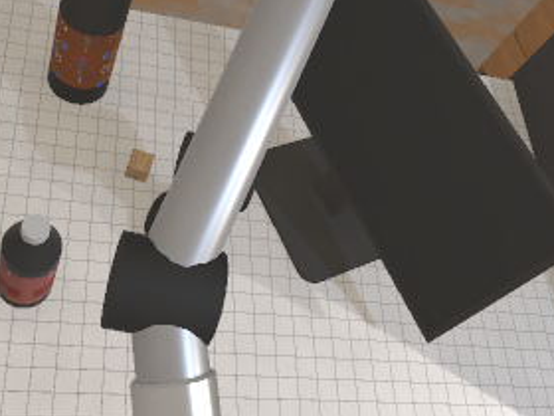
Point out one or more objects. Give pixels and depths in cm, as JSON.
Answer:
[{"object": "bottle", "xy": [28, 262], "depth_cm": 81.6}, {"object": "monitor", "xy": [410, 163], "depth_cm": 92.5}]

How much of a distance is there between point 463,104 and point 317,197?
1.167ft

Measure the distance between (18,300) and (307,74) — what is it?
1.607 ft

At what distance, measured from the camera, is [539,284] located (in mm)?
1219

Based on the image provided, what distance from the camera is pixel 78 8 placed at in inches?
35.65

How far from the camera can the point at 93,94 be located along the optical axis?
106.2 centimetres

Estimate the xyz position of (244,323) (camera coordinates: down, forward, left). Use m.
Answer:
(0.153, 1.008, 0.044)

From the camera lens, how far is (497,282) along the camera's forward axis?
0.858 metres

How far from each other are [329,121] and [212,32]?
0.308 meters

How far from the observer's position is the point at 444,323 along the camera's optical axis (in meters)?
0.957

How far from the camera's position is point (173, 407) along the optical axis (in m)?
0.589

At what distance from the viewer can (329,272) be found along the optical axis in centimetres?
107.9

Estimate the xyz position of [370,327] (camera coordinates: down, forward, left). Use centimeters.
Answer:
(16.8, 107.3, -13.2)

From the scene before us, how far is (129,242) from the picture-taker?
595mm
